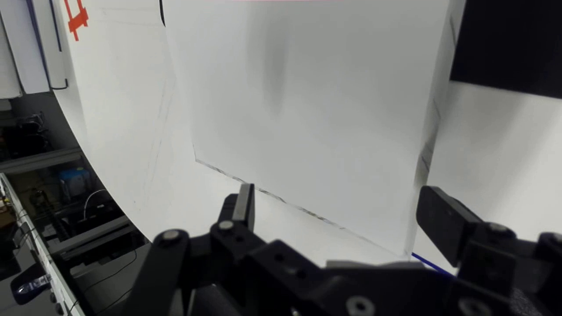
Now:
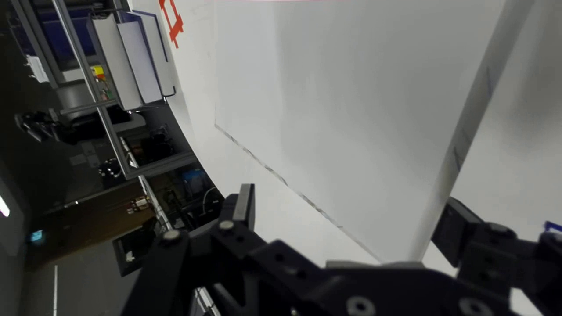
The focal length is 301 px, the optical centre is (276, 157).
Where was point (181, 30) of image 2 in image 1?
[84, 23]
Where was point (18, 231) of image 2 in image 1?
out of view
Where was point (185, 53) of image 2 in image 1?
[86, 49]
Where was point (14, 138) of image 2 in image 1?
out of view
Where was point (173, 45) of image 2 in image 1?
[71, 36]
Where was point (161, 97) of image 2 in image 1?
[49, 89]
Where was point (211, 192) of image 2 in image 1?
[97, 195]
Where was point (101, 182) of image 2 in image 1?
out of view
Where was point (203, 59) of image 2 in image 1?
[110, 60]
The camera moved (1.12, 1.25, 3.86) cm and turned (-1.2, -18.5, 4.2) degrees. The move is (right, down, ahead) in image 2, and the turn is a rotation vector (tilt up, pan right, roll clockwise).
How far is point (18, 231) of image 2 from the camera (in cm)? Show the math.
In image 1: out of view, so can't triangulate
Depth by eye ≈ 451.1 cm
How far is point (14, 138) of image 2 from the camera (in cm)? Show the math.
In image 1: out of view, so can't triangulate
Depth by eye ≈ 441.2 cm
